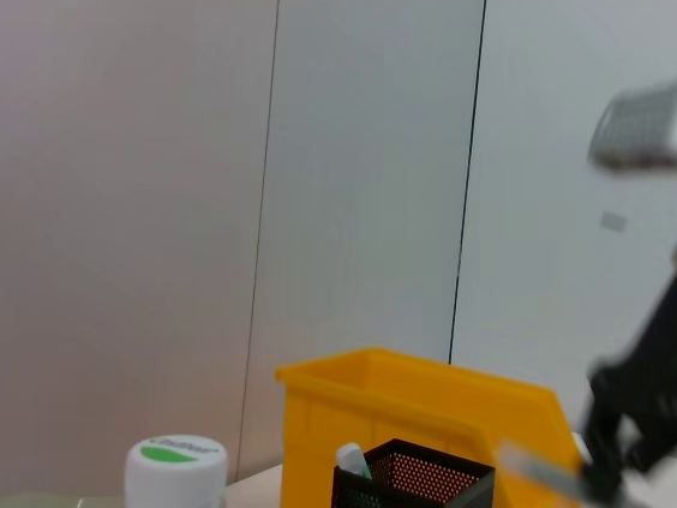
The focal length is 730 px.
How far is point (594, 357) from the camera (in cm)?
89.5
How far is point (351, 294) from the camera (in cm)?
78.6
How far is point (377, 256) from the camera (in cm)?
82.3
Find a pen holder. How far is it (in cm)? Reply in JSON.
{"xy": [414, 477], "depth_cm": 46.7}
